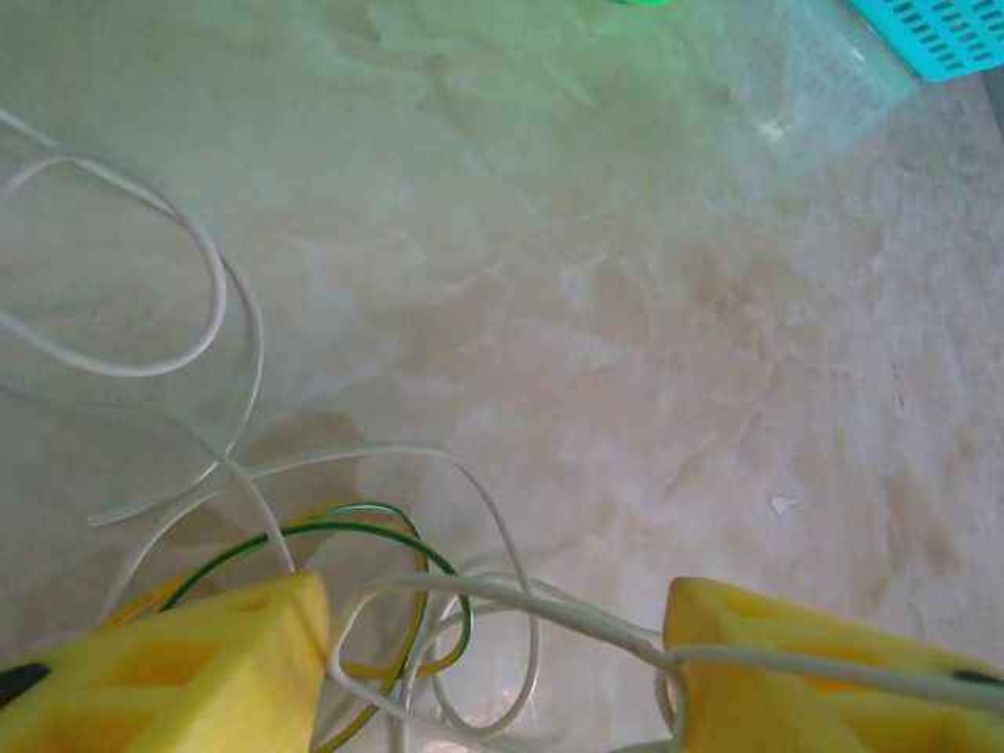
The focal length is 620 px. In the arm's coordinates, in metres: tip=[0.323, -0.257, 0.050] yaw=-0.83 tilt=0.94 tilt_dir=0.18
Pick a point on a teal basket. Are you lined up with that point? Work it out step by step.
Teal basket: at (946, 38)
Spot straight below the gripper: (395, 598)
Gap right in the image ≈ 0.293 m
Gap up in the image ≈ 0.282 m
Image right, in the arm's axes = (cos(yaw), sin(yaw)) = (cos(-0.83), sin(-0.83)) = (0.675, -0.738)
Image up, in the arm's axes = (-sin(yaw), cos(yaw)) = (0.738, 0.675)
Move = gap right · image right + gap up · image up = 0.293 · (0.675, -0.738) + 0.282 · (0.738, 0.675) = (0.406, -0.026) m
New position = tip + move = (0.323, -0.257) + (0.406, -0.026) = (0.729, -0.283) m
Length of the move = √(0.406² + (-0.026)²) = 0.407 m
Lined up (within 0.02 m)? 0.407 ≥ 0.02, so no
